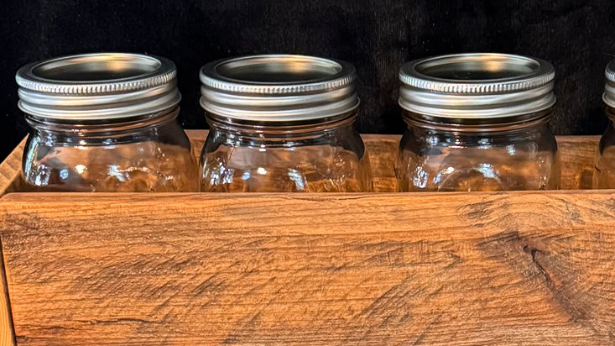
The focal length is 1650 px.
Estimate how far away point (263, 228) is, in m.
0.722
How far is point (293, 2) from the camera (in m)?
0.852
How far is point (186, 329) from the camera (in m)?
0.743
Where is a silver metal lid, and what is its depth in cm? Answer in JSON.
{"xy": [97, 86], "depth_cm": 73.4}
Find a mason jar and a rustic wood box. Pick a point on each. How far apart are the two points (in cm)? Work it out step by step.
Mason jar: at (105, 126), depth: about 75.0 cm
Rustic wood box: at (479, 291), depth: about 73.8 cm
Offset across the image: about 18.6 cm
Depth offset = 75.0 - 73.8 = 1.2 cm
Total distance = sqrt(offset across the image^2 + depth offset^2) = sqrt(18.6^2 + 1.2^2) = 18.6 cm
